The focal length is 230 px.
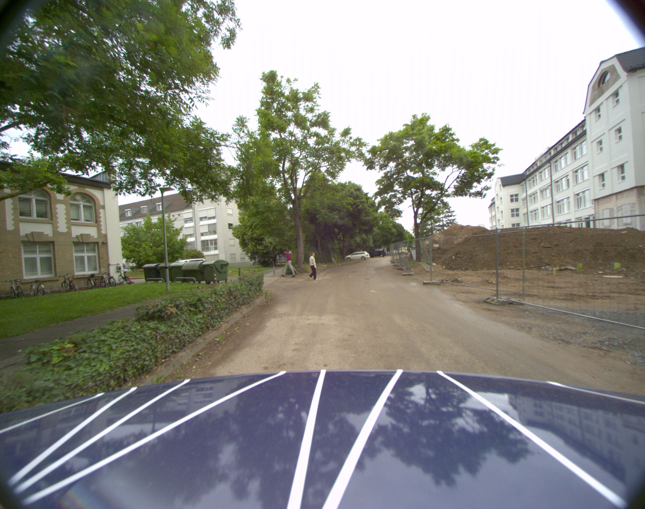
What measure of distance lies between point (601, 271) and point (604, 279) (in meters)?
1.96

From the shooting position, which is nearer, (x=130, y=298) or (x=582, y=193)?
(x=130, y=298)

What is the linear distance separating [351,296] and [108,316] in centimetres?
773

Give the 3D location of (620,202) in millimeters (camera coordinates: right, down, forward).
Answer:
(31431, -5825, 24018)

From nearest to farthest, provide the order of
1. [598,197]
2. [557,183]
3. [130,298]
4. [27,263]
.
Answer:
[130,298]
[27,263]
[598,197]
[557,183]

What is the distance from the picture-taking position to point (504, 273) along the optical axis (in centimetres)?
1185

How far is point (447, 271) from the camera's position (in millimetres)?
15494

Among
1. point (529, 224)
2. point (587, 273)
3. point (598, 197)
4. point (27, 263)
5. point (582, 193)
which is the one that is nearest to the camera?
point (587, 273)

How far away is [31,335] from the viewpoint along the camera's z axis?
197 inches

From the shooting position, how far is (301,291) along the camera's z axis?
10.4 m

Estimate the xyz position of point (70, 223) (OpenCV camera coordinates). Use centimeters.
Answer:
(-1705, -227, 1525)

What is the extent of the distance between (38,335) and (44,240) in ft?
48.1

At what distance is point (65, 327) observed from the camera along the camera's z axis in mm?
5609

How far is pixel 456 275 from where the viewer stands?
40.8 ft

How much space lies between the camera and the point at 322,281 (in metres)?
13.6

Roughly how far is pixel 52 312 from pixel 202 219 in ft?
147

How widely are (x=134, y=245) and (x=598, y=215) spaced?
60036 mm

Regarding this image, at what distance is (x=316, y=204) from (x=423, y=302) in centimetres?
1499

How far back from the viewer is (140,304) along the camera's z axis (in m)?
8.04

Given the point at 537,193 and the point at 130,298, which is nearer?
the point at 130,298

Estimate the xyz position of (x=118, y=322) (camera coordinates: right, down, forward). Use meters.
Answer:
(-5.30, 1.68, 5.84)

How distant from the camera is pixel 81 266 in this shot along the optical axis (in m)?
16.1

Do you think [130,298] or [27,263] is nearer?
[130,298]
